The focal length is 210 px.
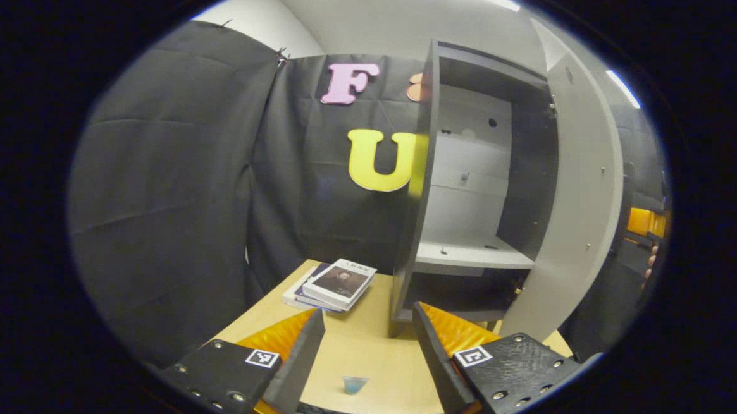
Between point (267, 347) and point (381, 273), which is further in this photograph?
point (381, 273)

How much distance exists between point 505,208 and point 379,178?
59.6 centimetres

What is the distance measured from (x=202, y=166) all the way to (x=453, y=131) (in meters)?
1.12

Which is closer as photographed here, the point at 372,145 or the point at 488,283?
the point at 488,283

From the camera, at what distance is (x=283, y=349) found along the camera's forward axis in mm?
85

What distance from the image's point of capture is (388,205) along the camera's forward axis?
3.233ft

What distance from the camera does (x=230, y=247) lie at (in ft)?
2.51

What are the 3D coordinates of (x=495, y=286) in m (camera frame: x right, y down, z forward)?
(0.475, 0.330, 0.590)

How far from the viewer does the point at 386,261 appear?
3.374 ft

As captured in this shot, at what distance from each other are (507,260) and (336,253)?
0.83m

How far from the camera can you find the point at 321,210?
3.326 ft

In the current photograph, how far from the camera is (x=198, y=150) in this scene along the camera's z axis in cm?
68.9

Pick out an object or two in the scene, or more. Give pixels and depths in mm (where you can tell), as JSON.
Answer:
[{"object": "small blue cup", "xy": [355, 384]}, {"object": "shelf", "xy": [472, 254], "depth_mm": 491}, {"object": "cabinet", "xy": [421, 189], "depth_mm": 446}, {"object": "worktop", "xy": [367, 354], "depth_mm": 451}]

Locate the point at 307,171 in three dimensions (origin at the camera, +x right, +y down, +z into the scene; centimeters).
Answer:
(-31.2, -20.8, 99.5)

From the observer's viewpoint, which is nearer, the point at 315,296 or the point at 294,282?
the point at 315,296

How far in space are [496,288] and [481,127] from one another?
721 millimetres

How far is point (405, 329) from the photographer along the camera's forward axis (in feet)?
1.90

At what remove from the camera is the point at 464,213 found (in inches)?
28.78
